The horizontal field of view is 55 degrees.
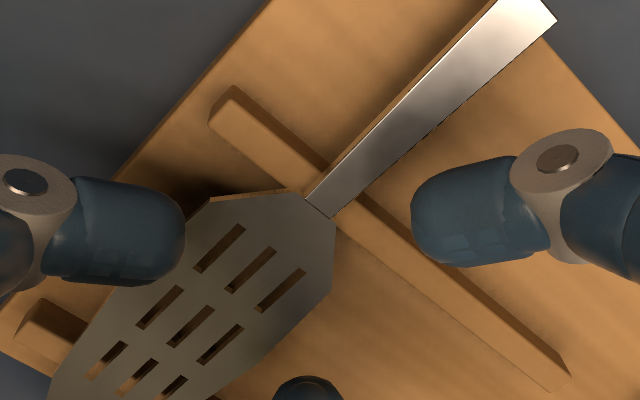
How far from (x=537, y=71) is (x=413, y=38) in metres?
0.029

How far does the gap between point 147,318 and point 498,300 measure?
9.3 centimetres

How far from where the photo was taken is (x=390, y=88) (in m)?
0.133

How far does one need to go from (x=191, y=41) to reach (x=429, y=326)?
0.096 meters

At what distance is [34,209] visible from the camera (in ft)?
0.303

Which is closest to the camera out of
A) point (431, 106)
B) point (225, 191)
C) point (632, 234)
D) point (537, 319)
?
point (632, 234)

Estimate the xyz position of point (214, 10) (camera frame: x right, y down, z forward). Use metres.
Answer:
(-0.022, -0.040, 0.130)

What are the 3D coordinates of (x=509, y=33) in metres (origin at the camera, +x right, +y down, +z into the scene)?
(0.035, -0.031, 0.115)

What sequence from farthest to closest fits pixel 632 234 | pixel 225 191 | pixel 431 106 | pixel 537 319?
pixel 537 319, pixel 225 191, pixel 431 106, pixel 632 234

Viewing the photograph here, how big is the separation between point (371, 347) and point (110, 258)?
8.9cm

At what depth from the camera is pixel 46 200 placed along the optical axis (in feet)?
0.313

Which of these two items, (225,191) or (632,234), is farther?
(225,191)

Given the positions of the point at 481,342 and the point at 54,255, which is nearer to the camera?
the point at 54,255

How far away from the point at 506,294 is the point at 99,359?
105 millimetres

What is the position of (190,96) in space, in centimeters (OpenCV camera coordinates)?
(-2.8, -2.2, 13.1)

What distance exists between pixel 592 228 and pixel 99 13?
104 mm

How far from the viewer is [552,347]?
0.174 m

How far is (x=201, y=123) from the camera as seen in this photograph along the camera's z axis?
0.134 meters

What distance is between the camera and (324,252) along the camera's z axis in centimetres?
13.8

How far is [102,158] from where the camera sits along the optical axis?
0.477 feet

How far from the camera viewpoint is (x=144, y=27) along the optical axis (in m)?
0.131

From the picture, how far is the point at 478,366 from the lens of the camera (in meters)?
0.176

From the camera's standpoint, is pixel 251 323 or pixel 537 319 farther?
pixel 537 319
